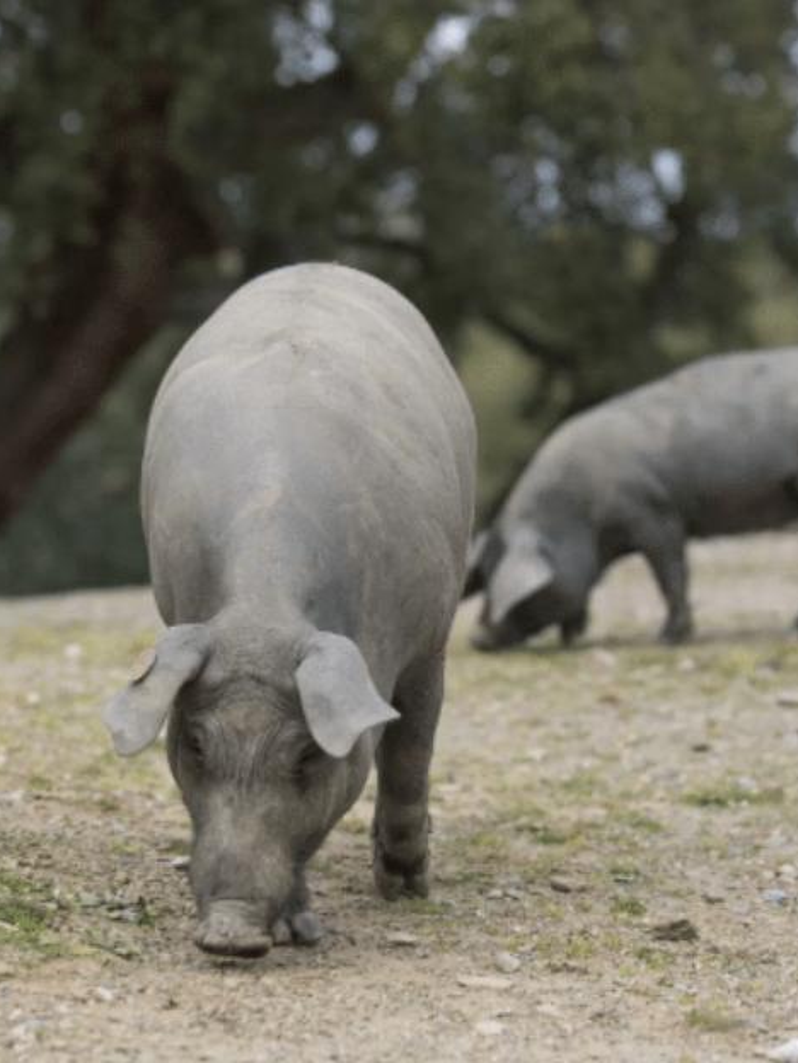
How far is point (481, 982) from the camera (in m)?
5.609
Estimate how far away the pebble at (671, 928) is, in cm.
631.6
